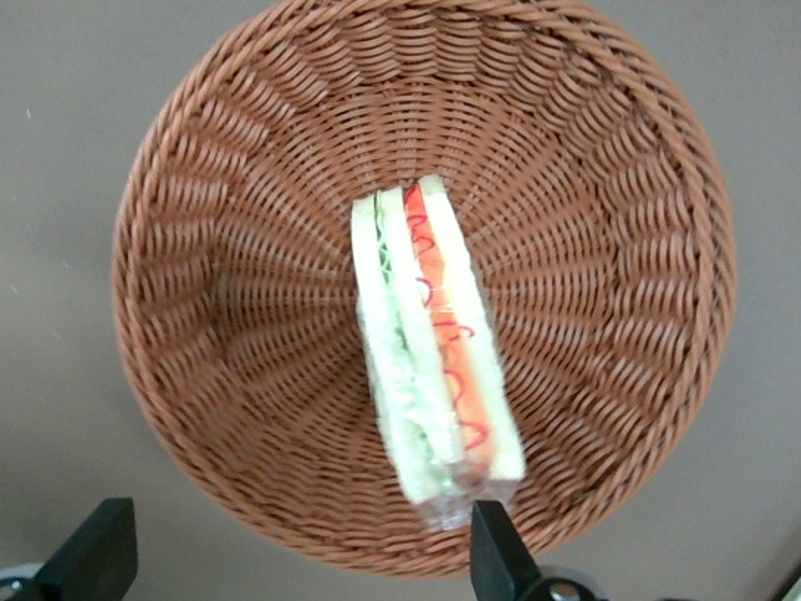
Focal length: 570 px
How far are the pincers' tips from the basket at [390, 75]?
approximately 21.9 cm
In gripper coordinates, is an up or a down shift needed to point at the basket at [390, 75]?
up
